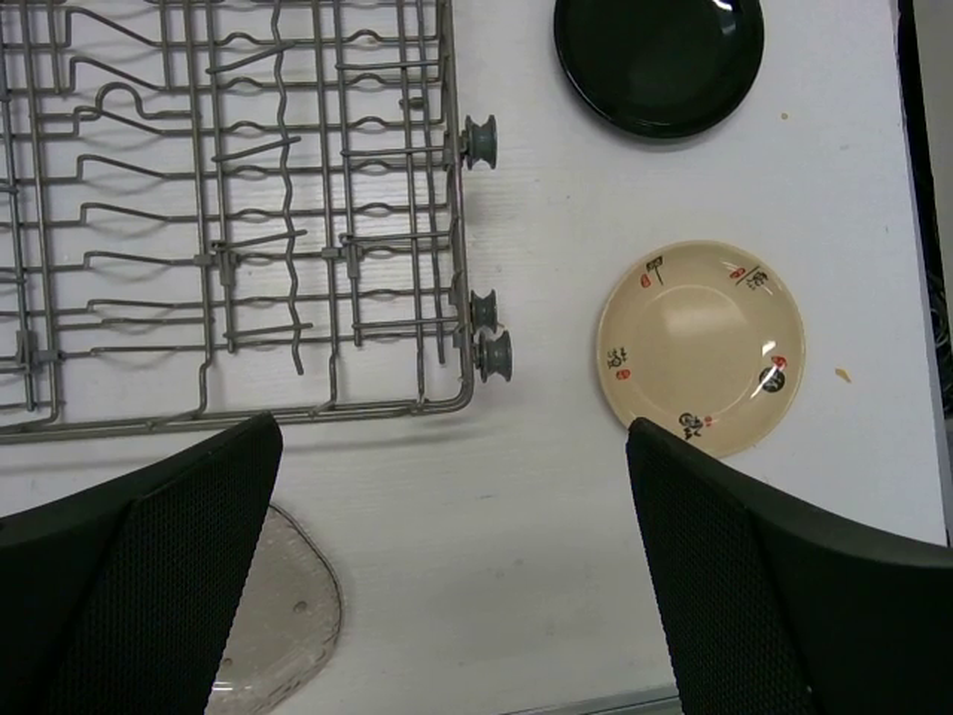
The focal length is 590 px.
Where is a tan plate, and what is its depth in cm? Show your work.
Position in the image: (700, 356)
Edges: (605, 310), (800, 377)
Span in pixels = √((800 - 605)² + (377 - 310)²) = 206 px
Physical span ≈ 15.0 cm
Depth = focal length × physical span / span in pixels = 590 × 15.0 / 206 = 43.0 cm
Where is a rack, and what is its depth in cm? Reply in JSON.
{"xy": [233, 245], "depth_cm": 38.1}
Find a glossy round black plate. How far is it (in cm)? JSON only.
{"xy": [663, 67], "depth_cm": 41.2}
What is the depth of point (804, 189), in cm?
42.7
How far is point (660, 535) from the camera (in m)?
0.125
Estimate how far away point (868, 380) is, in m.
0.432
